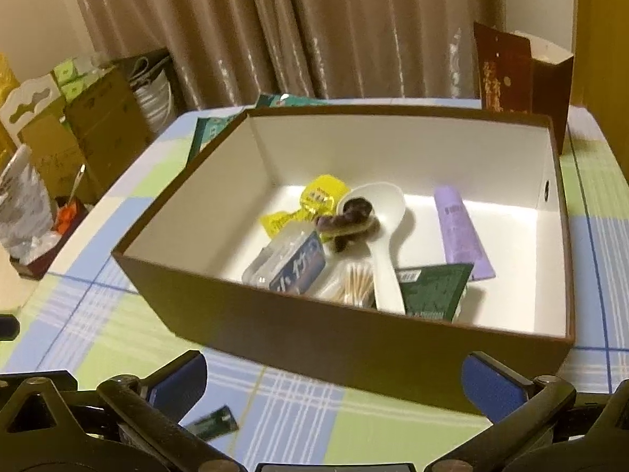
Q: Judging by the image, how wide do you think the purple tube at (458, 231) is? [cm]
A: 4 cm
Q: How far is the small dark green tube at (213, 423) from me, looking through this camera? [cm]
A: 29 cm
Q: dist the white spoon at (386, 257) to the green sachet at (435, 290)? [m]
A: 0.06 m
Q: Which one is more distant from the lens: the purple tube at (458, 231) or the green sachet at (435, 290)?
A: the purple tube
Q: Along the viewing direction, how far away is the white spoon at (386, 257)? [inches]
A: 14 in
